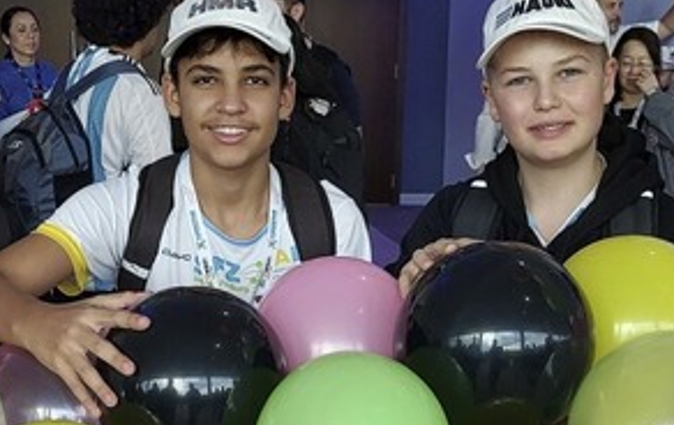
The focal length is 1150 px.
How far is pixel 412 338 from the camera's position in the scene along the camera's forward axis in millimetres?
1231

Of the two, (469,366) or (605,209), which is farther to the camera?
(605,209)

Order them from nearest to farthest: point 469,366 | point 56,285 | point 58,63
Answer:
1. point 469,366
2. point 56,285
3. point 58,63

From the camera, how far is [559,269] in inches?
49.4

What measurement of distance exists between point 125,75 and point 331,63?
105 cm

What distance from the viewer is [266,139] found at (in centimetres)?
170

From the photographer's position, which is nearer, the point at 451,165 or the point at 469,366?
the point at 469,366

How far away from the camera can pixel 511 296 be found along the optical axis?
118 cm

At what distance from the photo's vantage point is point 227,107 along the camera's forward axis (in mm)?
1671

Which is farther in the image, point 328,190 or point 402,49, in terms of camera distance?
point 402,49

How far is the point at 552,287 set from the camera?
1.21 m

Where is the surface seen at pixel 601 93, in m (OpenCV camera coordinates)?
(0.38, -0.17, 1.64)

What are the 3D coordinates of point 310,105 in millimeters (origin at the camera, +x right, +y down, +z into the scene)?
(-74, -299, 3224)

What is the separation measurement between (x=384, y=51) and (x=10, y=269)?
723 cm

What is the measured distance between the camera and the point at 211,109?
168 centimetres

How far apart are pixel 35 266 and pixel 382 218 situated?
22.1 feet

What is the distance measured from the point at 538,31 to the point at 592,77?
3.9 inches

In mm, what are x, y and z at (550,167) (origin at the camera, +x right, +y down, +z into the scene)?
(308, -65, 1658)

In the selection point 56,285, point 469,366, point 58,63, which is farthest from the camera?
point 58,63

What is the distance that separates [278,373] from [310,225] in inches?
20.1

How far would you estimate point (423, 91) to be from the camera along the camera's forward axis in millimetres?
8573

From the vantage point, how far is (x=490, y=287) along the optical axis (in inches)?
46.9

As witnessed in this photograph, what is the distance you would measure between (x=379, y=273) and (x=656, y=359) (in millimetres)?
359
